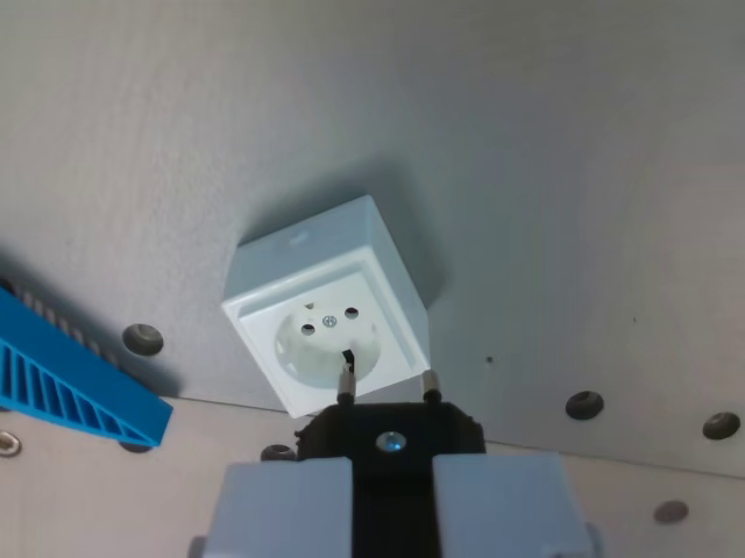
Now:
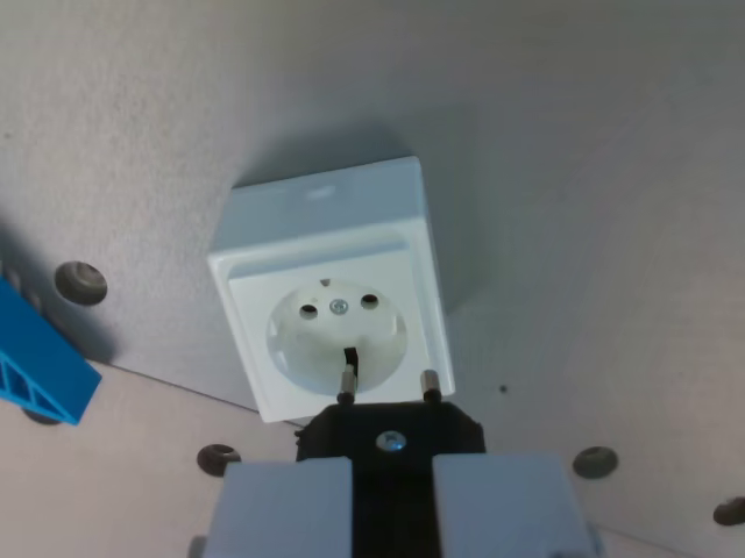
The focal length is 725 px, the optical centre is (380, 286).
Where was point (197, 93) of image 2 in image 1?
[195, 184]
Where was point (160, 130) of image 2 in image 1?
[174, 216]
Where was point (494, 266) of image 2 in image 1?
[452, 265]
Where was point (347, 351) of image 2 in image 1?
[345, 353]
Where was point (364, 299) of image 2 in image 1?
[348, 311]
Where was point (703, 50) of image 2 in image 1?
[567, 69]
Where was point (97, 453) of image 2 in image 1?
[184, 469]
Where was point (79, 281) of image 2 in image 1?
[143, 338]
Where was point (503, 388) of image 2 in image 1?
[489, 359]
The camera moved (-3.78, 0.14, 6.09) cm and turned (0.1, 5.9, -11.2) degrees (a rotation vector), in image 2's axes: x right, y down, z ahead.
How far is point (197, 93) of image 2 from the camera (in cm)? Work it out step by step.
Match in image 1: (195, 184)
Lens distortion: small
Without the rotation = (195, 184) rotated by (-0.1, -5.9, 11.2) degrees = (138, 140)
Disparity in x = 138 - 197 = -59 px
Pixels from centre = 138 - 380 = -242 px
Depth = (focal length * move right - pixels from centre * move ahead) / disparity = (725 * (-3.78) - (-242) * 6.09) / (-59) = (-2740.5 - (-1473.78)) / (-59) = -1266.72 / (-59) = 21.5 cm
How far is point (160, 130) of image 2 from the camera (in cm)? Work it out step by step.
Match in image 1: (174, 216)
Lens distortion: small
Without the rotation = (174, 216) rotated by (-0.1, -5.9, 11.2) degrees = (109, 167)
Disparity in x = 109 - 160 = -51 px
Pixels from centre = 109 - 380 = -271 px
Depth = (focal length * move right - pixels from centre * move ahead) / disparity = (725 * (-3.78) - (-271) * 6.09) / (-51) = (-2740.5 - (-1650.39)) / (-51) = -1090.11 / (-51) = 21.4 cm
